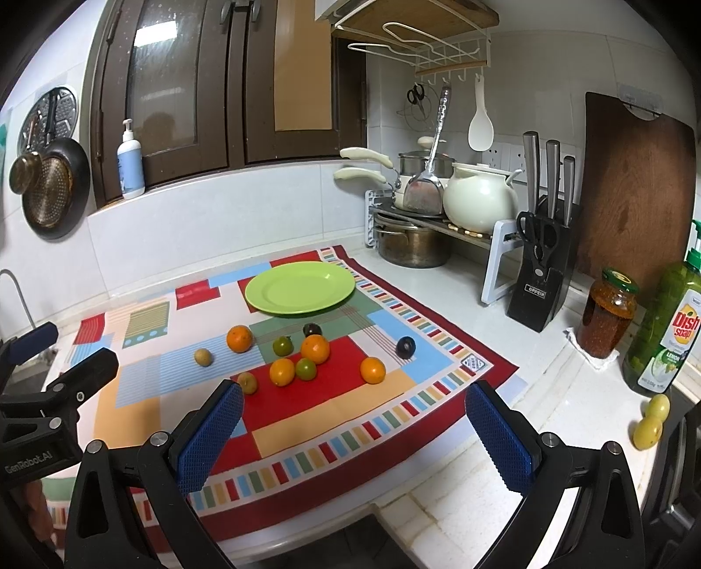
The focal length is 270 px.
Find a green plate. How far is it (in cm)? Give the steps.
Position in the image: (302, 287)
Edges: (245, 295), (354, 280)
Apparent size = √((354 - 245)² + (295 - 280)²) = 110 px
Physical size ≈ 21.7 cm
Depth = focal length × physical size / apparent size = 270 × 21.7 / 110 = 53.3 cm
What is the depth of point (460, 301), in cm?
49.8
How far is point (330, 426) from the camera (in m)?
0.268
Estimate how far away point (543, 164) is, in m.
0.425
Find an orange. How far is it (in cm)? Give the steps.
Position in the image: (315, 348)
Edges: (302, 341), (329, 355)
Apparent size = √((329 - 302)² + (355 - 341)²) = 30 px
Physical size ≈ 3.9 cm
Depth = focal length × physical size / apparent size = 270 × 3.9 / 30 = 35.1 cm
